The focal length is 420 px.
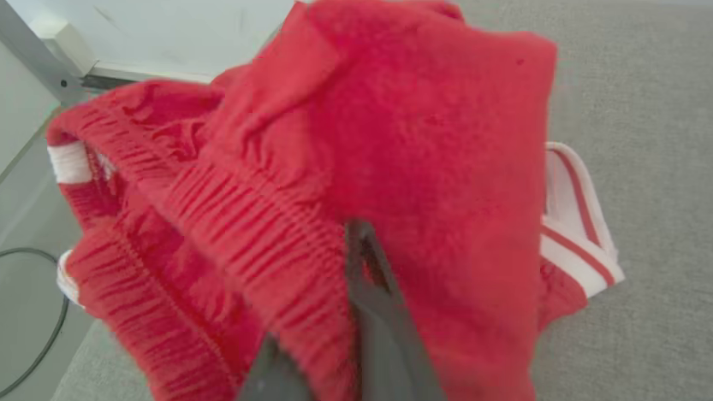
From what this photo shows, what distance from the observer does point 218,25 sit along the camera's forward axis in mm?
585

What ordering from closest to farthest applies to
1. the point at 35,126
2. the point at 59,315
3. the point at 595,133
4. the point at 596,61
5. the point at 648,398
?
the point at 648,398, the point at 595,133, the point at 596,61, the point at 59,315, the point at 35,126

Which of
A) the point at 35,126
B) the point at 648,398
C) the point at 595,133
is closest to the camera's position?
the point at 648,398

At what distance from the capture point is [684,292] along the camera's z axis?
16.1 cm

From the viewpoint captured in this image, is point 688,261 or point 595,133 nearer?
point 688,261

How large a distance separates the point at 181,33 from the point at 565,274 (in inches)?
25.06

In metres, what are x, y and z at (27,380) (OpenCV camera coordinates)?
(-0.451, 0.247, 0.523)

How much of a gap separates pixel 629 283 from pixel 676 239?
3.0 centimetres

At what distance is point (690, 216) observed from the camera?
0.178 metres

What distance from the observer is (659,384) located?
0.145 m

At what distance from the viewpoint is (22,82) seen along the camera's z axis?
61.6cm

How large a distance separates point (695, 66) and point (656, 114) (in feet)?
0.167

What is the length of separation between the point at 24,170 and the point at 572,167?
2.716ft

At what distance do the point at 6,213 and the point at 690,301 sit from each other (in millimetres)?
879

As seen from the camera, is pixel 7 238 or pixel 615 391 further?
pixel 7 238

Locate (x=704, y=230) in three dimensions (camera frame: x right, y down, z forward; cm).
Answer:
(14.4, 1.2, 17.4)

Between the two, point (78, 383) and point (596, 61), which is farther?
point (596, 61)

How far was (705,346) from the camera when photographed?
14.9cm

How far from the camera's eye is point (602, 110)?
0.218m

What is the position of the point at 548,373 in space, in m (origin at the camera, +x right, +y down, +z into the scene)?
(0.070, 0.063, 0.151)

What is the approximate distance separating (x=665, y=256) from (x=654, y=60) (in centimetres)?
13.0

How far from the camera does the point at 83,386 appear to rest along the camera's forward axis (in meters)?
0.179

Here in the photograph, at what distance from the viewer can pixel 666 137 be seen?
204mm
